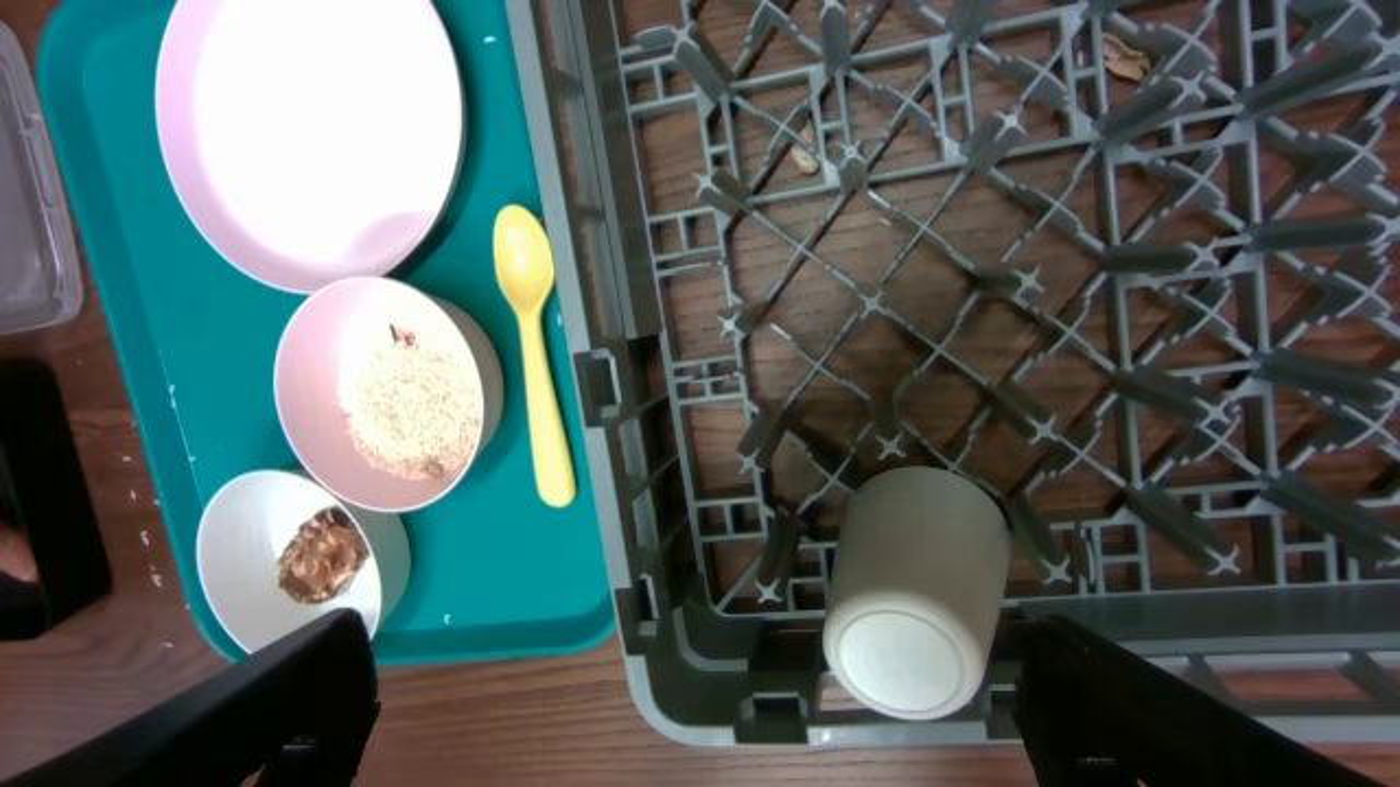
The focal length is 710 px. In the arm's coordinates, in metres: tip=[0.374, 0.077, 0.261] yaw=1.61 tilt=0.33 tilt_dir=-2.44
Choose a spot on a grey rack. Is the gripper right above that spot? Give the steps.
Grey rack: at (1029, 324)
Going straight down, the gripper lands at: (804, 374)
Gap right in the image ≈ 0.100 m
Gap up in the image ≈ 0.026 m
Image right, in the arm's axes = (cos(yaw), sin(yaw)) = (cos(1.61), sin(1.61)) = (-0.039, 0.999)
Image up, in the arm's axes = (-sin(yaw), cos(yaw)) = (-0.999, -0.039)
Move = gap right × image right + gap up × image up = 0.100 × (-0.039, 0.999) + 0.026 × (-0.999, -0.039) = (-0.030, 0.099) m
New position = tip + move = (0.374, 0.077) + (-0.030, 0.099) = (0.344, 0.176) m
Length of the move = √((-0.030)² + 0.099²) = 0.103 m
Lined up (within 0.02 m)? 0.103 ≥ 0.02, so no
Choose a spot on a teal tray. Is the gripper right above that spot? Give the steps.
Teal tray: at (508, 586)
Going straight down, the gripper lands at: (804, 374)
Gap right in the image ≈ -0.165 m
Gap up in the image ≈ -0.132 m
Image right, in the arm's axes = (cos(yaw), sin(yaw)) = (cos(1.61), sin(1.61)) = (-0.039, 0.999)
Image up, in the arm's axes = (-sin(yaw), cos(yaw)) = (-0.999, -0.039)
Move = gap right × image right + gap up × image up = -0.165 × (-0.039, 0.999) + (-0.132) × (-0.999, -0.039) = (0.138, -0.160) m
New position = tip + move = (0.374, 0.077) + (0.138, -0.160) = (0.512, -0.083) m
Length of the move = √(0.138² + (-0.160)²) = 0.211 m
Lined up (within 0.02 m)? 0.211 ≥ 0.02, so no
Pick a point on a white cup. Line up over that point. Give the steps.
White cup: at (926, 543)
Going straight down, the gripper lands at: (804, 374)
Gap right in the image ≈ 0.052 m
Gap up in the image ≈ -0.052 m
Image right, in the arm's axes = (cos(yaw), sin(yaw)) = (cos(1.61), sin(1.61)) = (-0.039, 0.999)
Image up, in the arm's axes = (-sin(yaw), cos(yaw)) = (-0.999, -0.039)
Move = gap right × image right + gap up × image up = 0.052 × (-0.039, 0.999) + (-0.052) × (-0.999, -0.039) = (0.050, 0.054) m
New position = tip + move = (0.374, 0.077) + (0.050, 0.054) = (0.424, 0.131) m
Length of the move = √(0.050² + 0.054²) = 0.074 m
Lined up before moving (within 0.02 m)? 0.074 ≥ 0.02, so no
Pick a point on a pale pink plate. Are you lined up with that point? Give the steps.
Pale pink plate: at (309, 86)
Going straight down, the gripper lands at: (804, 374)
Gap right in the image ≈ -0.270 m
Gap up in the image ≈ 0.148 m
Image right, in the arm's axes = (cos(yaw), sin(yaw)) = (cos(1.61), sin(1.61)) = (-0.039, 0.999)
Image up, in the arm's axes = (-sin(yaw), cos(yaw)) = (-0.999, -0.039)
Move = gap right × image right + gap up × image up = -0.270 × (-0.039, 0.999) + 0.148 × (-0.999, -0.039) = (-0.137, -0.276) m
New position = tip + move = (0.374, 0.077) + (-0.137, -0.276) = (0.237, -0.199) m
Length of the move = √((-0.137)² + (-0.276)²) = 0.308 m
Lined up (within 0.02 m)? 0.308 ≥ 0.02, so no
